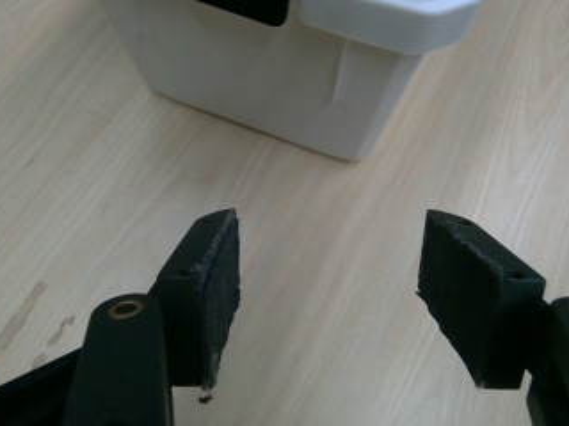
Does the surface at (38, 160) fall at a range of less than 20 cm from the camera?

no

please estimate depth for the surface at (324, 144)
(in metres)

about 0.233 m

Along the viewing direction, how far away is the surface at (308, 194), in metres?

about 0.239 m

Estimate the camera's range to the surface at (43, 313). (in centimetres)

about 21.4 cm

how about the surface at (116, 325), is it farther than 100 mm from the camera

no

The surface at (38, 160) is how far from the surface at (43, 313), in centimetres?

about 9.6 cm

